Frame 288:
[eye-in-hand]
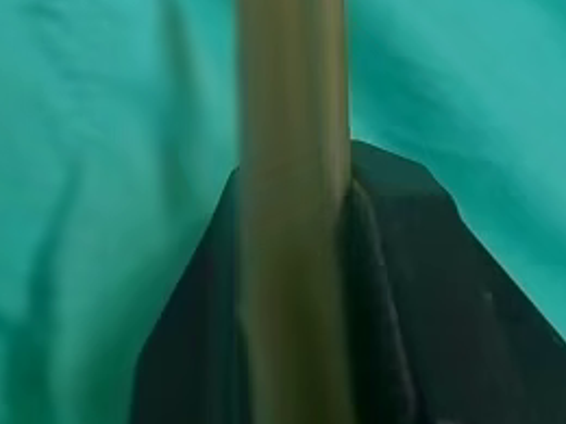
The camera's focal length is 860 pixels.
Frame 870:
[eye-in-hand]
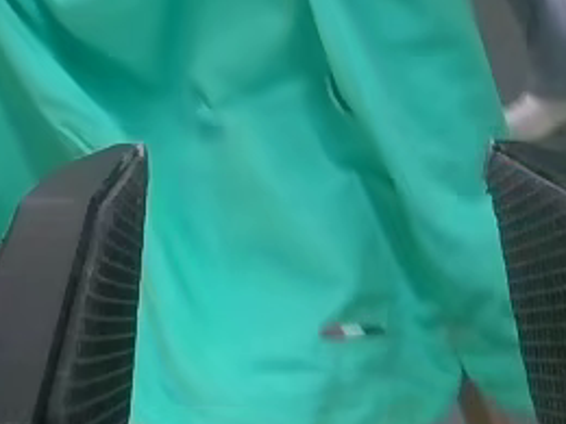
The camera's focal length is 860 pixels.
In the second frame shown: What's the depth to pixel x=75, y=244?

0.075 m

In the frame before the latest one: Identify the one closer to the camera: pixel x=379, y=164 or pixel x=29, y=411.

pixel x=379, y=164

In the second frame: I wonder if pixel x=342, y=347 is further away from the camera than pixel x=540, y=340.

yes

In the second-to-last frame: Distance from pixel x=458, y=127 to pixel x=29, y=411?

0.093 m

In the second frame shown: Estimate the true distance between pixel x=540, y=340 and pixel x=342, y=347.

0.321 m

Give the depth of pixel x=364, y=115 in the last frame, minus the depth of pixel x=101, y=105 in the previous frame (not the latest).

0.257 m

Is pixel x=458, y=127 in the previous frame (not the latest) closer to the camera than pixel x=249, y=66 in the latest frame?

yes

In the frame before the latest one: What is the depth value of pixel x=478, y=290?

0.068 m

